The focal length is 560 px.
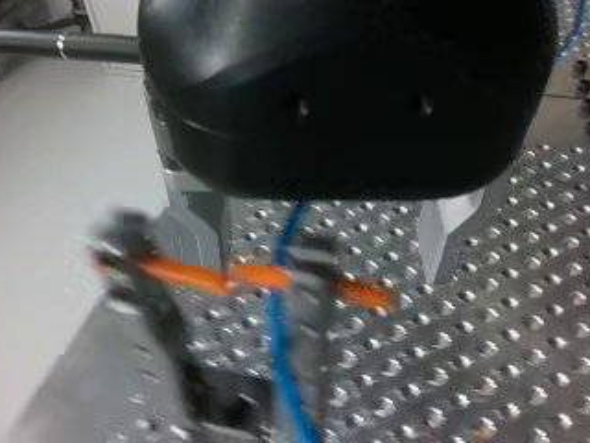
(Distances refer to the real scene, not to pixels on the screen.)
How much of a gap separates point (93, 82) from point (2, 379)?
47.45 inches

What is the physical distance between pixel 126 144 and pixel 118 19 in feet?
1.50

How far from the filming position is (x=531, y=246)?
0.30m

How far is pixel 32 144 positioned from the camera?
5.678 feet

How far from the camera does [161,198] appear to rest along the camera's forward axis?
4.941 ft

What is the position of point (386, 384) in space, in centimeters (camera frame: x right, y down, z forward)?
(3.9, 7.0, 24.0)

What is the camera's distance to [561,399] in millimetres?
231

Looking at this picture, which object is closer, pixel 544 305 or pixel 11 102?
pixel 544 305

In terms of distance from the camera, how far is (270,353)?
25.5 centimetres

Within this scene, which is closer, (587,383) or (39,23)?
(587,383)

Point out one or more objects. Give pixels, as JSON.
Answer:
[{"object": "blue cable", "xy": [277, 312]}, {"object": "blurred orange clip", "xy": [257, 277]}]

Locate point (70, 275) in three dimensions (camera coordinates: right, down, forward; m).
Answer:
(-0.531, 0.129, 1.318)

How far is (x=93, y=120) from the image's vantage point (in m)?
1.80

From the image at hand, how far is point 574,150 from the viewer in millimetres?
368

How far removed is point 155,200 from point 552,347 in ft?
4.42

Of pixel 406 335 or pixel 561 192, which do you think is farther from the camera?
pixel 561 192

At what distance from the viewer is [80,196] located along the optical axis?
5.026 feet

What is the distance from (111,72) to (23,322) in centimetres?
111.3
